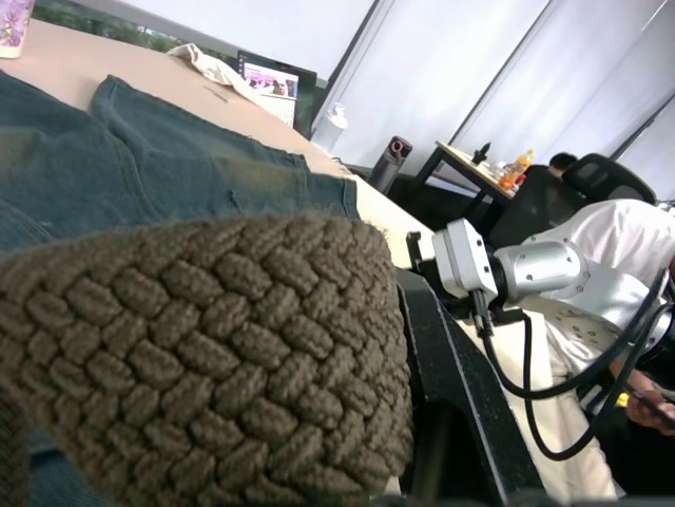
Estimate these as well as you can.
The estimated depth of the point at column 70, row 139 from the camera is 33cm.
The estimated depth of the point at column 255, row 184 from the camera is 46cm.
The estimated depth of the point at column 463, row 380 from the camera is 6cm.
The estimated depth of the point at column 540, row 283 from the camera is 31cm.
